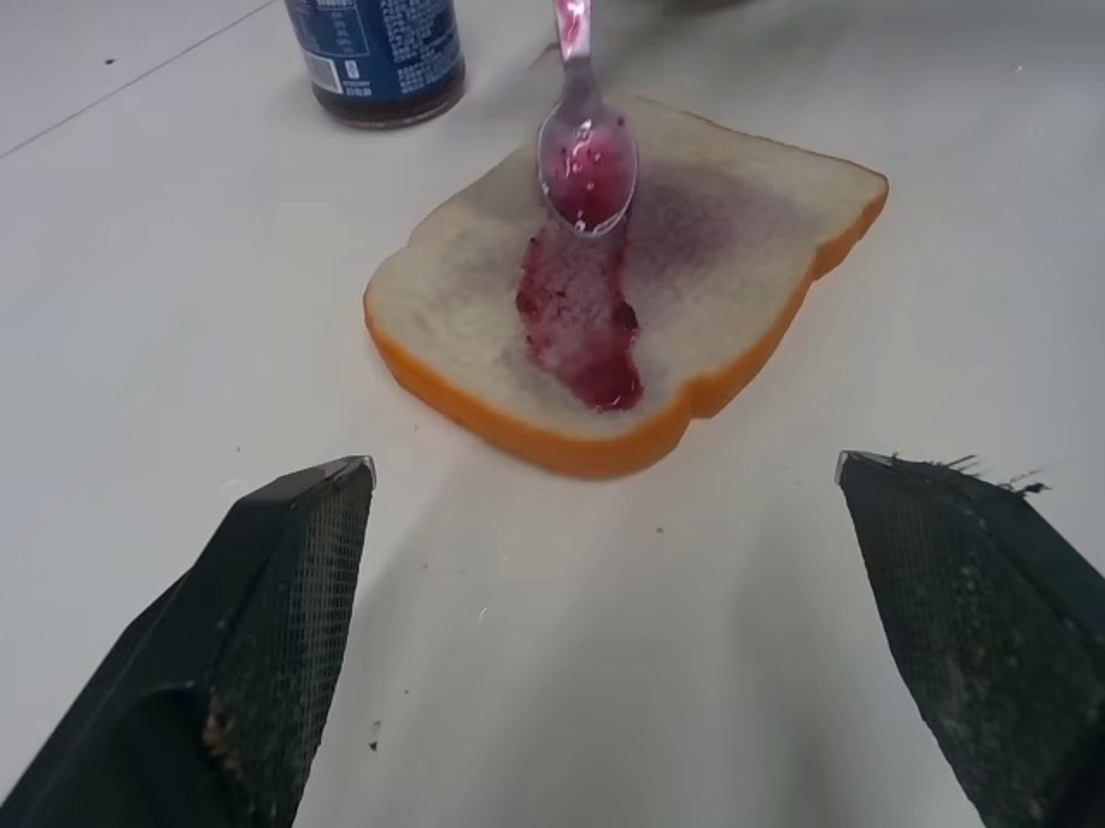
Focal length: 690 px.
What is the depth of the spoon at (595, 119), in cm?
18.7
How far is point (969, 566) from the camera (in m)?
0.071
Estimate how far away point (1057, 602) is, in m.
0.060
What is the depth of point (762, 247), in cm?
18.1
